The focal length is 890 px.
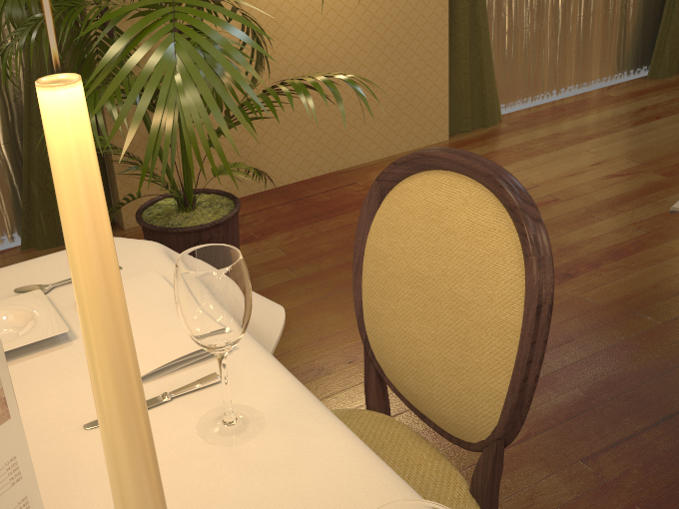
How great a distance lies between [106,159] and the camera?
3476mm

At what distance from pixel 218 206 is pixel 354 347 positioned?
2.30 ft

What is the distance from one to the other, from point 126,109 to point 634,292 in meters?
1.72

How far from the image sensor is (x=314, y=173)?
3.93 metres

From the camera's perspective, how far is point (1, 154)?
3.33 m

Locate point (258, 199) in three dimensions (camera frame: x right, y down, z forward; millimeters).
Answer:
(-346, -235, 3745)

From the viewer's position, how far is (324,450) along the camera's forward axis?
1.03 meters

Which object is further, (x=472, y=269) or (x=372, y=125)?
(x=372, y=125)

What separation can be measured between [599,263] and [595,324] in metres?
0.41

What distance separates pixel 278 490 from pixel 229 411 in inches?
5.3

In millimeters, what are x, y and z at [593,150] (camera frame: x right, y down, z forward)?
(1144, -471, 4045)

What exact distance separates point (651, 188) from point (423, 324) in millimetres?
2514

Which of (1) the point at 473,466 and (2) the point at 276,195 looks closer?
(1) the point at 473,466

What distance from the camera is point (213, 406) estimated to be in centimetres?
111

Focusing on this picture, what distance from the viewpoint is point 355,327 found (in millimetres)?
2746

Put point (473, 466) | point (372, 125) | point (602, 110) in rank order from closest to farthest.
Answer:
point (473, 466) → point (372, 125) → point (602, 110)

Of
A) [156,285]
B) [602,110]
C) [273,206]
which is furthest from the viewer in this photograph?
[602,110]

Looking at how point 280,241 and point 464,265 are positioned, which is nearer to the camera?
point 464,265

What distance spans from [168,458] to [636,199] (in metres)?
2.88

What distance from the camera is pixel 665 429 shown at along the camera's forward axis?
7.31ft

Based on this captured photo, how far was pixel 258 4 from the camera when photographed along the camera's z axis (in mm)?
3507

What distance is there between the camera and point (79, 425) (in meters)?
1.09

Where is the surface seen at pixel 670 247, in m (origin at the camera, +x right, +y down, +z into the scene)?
(1.15, -0.03, 3.13)
